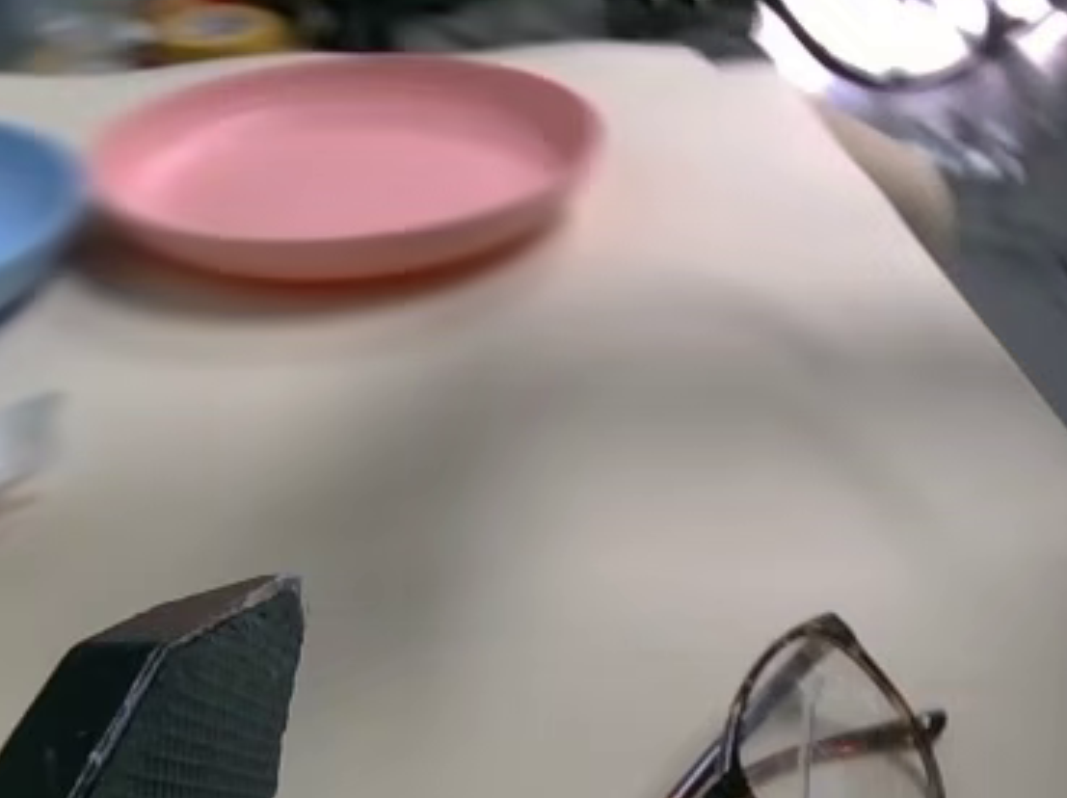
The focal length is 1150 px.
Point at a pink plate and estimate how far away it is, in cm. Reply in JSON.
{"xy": [504, 148], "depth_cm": 47.5}
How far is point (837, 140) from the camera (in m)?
0.50
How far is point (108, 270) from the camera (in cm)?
39.0
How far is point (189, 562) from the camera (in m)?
0.27
